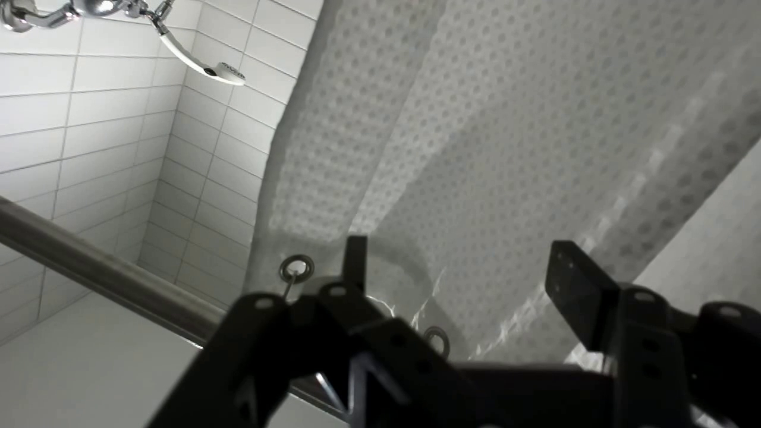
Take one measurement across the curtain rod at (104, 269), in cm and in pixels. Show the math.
Physical size: about 2.4 cm
Edges: (94, 290), (112, 255)
Size in the image = sqrt((112 - 94)^2 + (290 - 255)^2) = 39 px
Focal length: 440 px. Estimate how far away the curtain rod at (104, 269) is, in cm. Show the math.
Depth = focal length * physical size / size in the image = 440 * 2.4 / 39 = 27.1 cm
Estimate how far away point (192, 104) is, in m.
1.203
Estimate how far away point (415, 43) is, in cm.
20.3
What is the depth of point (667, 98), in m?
0.181
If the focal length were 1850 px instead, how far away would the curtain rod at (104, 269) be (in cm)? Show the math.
Depth = focal length * physical size / size in the image = 1850 * 2.4 / 39 = 113.8 cm
